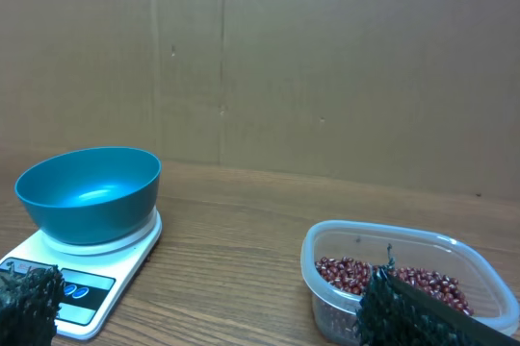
Measured across, the light blue bowl comes to 5 inches.
The nearer to the camera, of the white scale and the light blue bowl, is the white scale.
